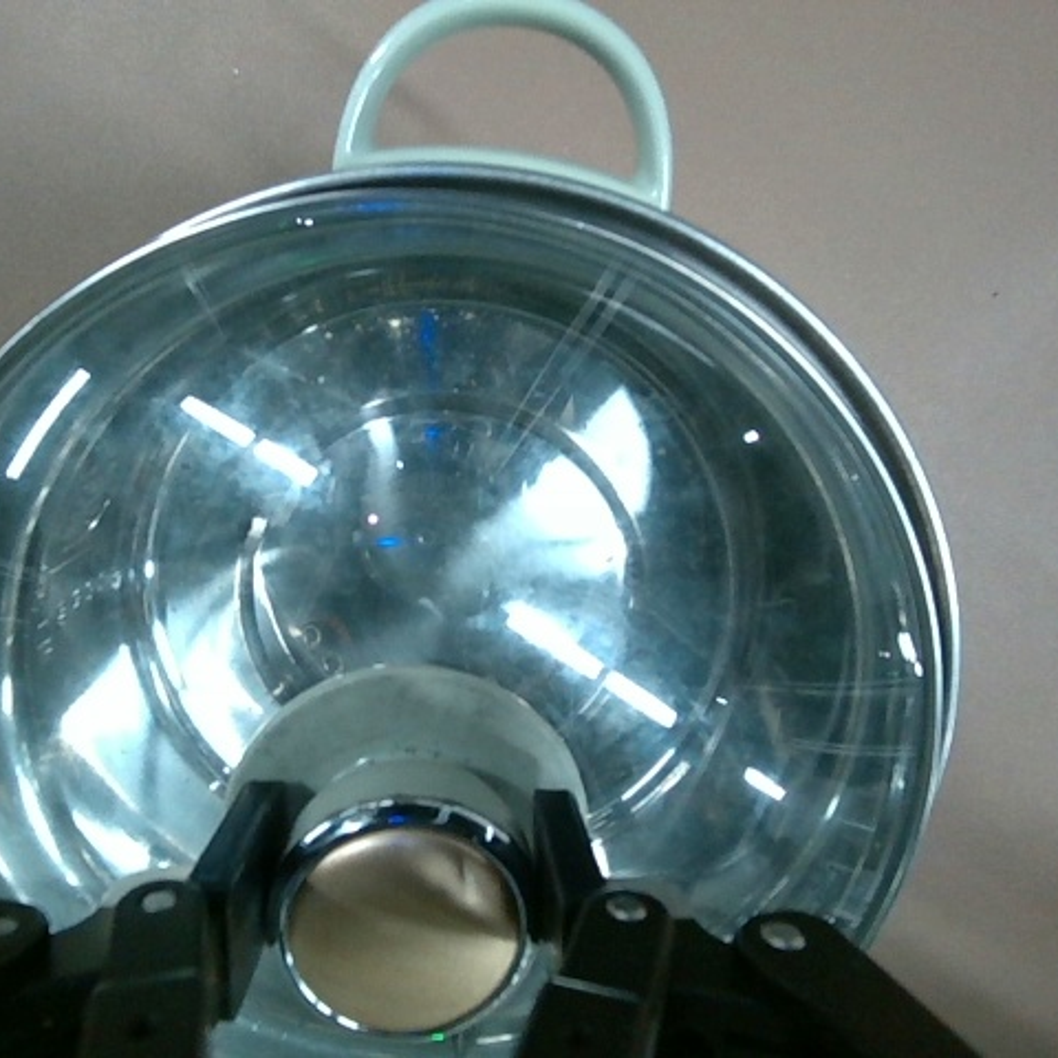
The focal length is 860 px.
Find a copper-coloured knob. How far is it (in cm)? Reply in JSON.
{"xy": [406, 929], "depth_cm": 13.2}
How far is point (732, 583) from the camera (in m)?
0.207
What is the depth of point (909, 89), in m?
0.286
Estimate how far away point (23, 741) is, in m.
0.196
